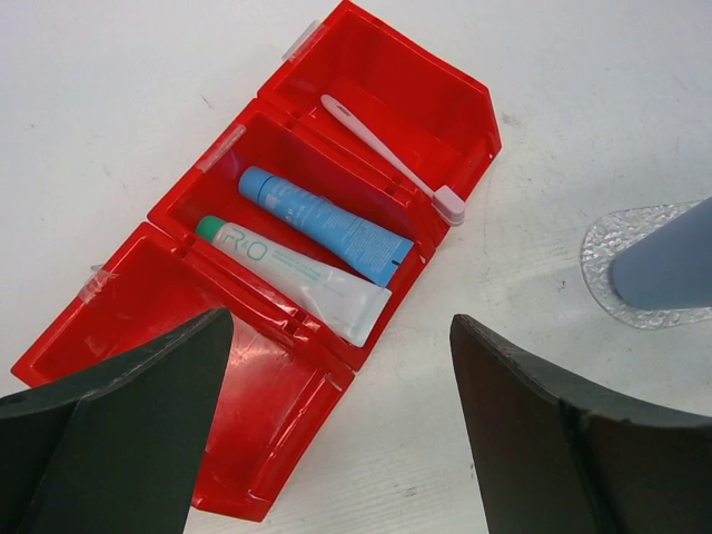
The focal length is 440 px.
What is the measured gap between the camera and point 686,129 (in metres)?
0.463

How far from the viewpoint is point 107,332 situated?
30.3 cm

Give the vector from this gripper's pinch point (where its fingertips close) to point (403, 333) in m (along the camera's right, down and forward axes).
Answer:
(0.047, 0.035, 0.221)

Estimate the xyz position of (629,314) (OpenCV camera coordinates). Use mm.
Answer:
(253, 39, 398)

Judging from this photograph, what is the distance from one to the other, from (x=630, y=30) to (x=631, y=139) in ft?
0.468

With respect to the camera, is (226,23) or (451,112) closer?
(451,112)

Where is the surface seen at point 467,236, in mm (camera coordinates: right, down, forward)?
(104, -33, 400)

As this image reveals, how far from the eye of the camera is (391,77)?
386 millimetres

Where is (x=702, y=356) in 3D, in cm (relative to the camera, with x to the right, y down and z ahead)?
(32.1, 7.8, 39.7)

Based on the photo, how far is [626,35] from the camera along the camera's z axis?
1.599 feet

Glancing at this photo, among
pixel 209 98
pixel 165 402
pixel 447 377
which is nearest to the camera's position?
pixel 165 402

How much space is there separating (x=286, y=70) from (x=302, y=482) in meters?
0.313

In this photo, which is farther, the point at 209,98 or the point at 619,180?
the point at 619,180

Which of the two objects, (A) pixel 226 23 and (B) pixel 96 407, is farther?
(A) pixel 226 23

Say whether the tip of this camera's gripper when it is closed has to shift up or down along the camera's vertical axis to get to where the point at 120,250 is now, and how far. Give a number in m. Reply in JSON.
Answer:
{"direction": "up", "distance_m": 0.031}

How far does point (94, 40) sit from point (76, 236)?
0.193 meters

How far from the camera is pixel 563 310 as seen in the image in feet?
1.289

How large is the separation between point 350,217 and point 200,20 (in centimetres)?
26.3

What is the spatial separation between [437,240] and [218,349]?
247 millimetres

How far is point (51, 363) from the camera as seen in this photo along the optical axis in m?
0.271

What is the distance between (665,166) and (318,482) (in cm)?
45.7

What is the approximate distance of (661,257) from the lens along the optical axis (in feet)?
1.070

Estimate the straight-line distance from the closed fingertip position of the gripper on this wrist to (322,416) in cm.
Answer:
18.6

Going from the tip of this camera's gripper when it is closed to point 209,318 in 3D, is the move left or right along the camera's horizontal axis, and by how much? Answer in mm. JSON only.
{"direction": "left", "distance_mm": 39}

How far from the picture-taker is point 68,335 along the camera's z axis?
0.894 feet

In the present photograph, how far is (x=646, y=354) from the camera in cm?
39.1

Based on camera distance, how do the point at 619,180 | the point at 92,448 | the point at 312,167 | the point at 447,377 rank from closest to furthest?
the point at 92,448 < the point at 312,167 < the point at 447,377 < the point at 619,180
